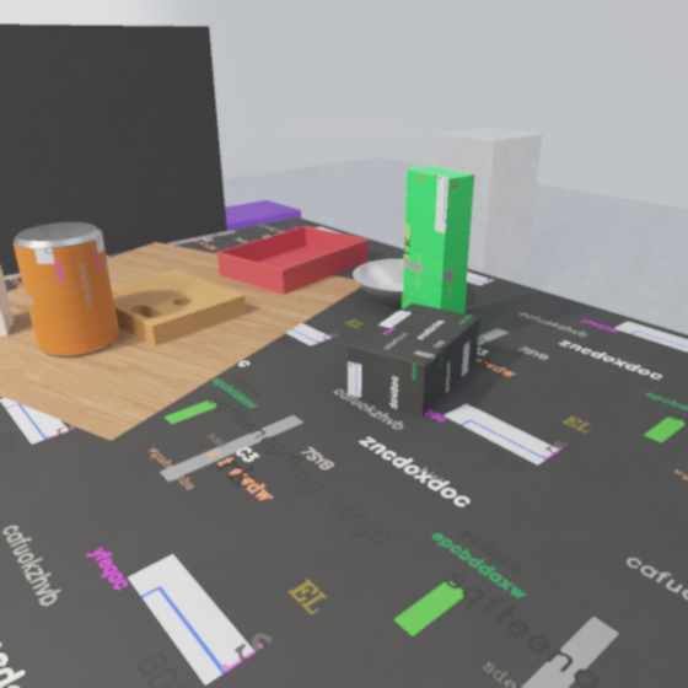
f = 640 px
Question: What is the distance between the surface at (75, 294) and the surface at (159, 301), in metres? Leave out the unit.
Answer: 0.105

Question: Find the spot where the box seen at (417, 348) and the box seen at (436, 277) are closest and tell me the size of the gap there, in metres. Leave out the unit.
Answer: 0.014

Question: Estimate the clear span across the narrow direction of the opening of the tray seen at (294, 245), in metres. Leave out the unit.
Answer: 0.109

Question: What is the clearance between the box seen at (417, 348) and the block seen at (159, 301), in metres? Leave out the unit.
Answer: 0.187

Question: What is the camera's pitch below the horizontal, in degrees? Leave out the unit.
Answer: 25

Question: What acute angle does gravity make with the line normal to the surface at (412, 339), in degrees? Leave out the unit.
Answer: 0

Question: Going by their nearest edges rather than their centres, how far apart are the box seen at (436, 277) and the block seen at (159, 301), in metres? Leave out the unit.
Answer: 0.168

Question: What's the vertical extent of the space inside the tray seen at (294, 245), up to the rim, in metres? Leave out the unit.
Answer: 0.028

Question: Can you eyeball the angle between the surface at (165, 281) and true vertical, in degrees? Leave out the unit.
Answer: 90

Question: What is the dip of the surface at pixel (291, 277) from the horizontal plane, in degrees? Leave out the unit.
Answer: 90

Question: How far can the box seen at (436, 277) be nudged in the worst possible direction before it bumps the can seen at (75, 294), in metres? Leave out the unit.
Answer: 0.280

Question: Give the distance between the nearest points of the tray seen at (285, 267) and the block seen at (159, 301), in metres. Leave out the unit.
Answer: 0.057

